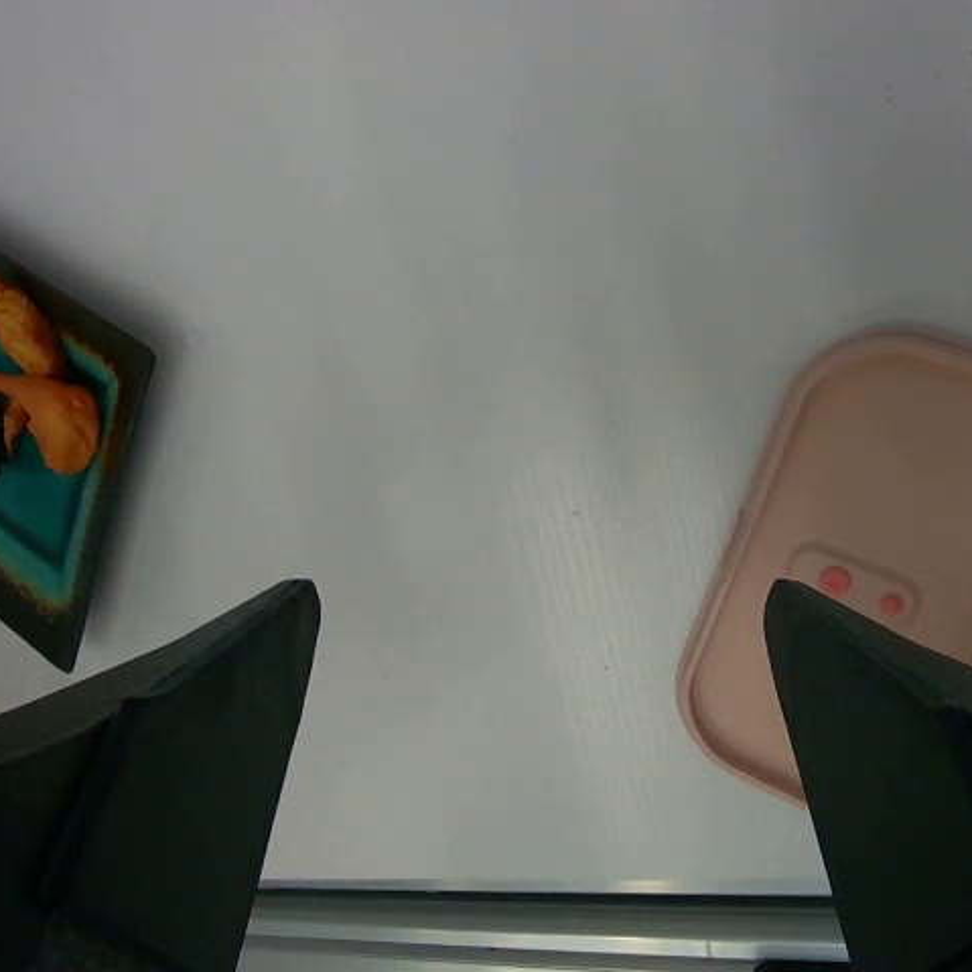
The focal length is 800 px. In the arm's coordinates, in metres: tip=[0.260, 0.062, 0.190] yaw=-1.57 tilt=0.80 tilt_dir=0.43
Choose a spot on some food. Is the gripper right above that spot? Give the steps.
Food: pixel (41, 404)
Spot straight below the gripper: (726, 476)
Gap right in the picture ≈ -0.337 m
Gap up in the picture ≈ 0.028 m
Picture right, in the arm's axes = (cos(yaw), sin(yaw)) = (cos(-1.57), sin(-1.57)) = (0.001, -1.000)
Picture up, in the arm's axes = (-sin(yaw), cos(yaw)) = (1.000, 0.001)
Move = gap right * picture right + gap up * picture up = -0.337 * (0.001, -1.000) + 0.028 * (1.000, 0.001) = (0.028, 0.337) m
New position = tip + move = (0.260, 0.062) + (0.028, 0.337) = (0.288, 0.399) m
Length of the move = sqrt(0.028^2 + 0.337^2) = 0.338 m
Lined up (within 0.02 m)? 0.338 >= 0.02, so no
